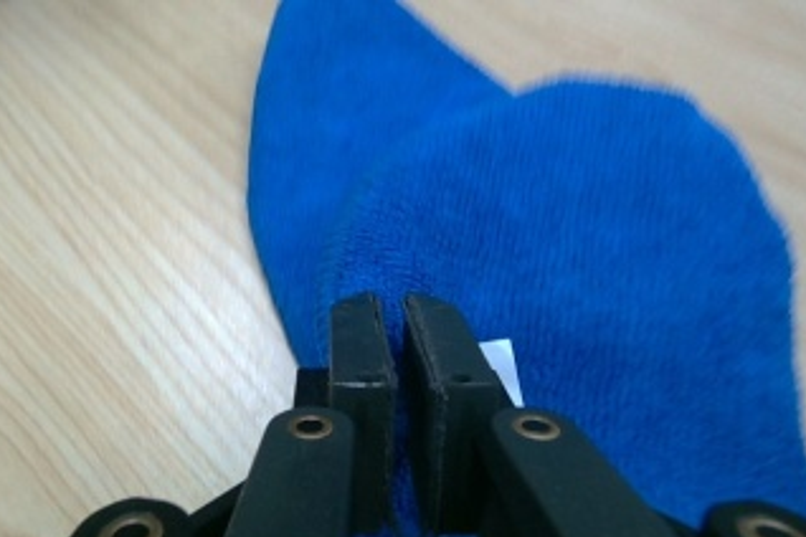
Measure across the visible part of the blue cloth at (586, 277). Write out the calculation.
True size ≈ 16.8 cm
Edge pixels: (251, 172), (793, 342)
Size in pixels = √((793 − 251)² + (342 − 172)²) = 568 px
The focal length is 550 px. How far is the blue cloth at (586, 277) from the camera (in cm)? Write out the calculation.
Distance from the camera = focal length × true size ÷ size in pixels = 550 × 16.8 ÷ 568 = 16.3 cm
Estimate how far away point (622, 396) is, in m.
0.140
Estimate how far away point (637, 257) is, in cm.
16.7
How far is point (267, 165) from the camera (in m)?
0.185
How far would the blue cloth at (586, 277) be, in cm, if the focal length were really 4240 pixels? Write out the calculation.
Distance from the camera = focal length × true size ÷ size in pixels = 4240 × 16.8 ÷ 568 = 125.4 cm
